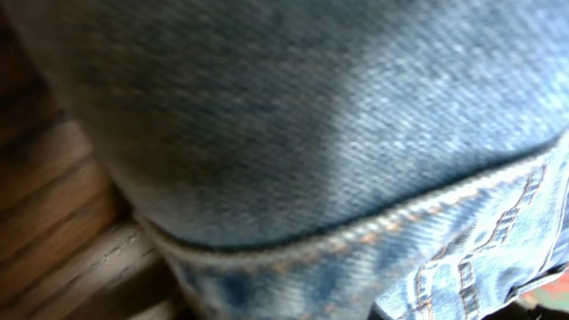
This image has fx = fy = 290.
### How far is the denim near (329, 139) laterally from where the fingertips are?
right by 1.0 cm

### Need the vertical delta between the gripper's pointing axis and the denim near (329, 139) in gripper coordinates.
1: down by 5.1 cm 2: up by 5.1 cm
2

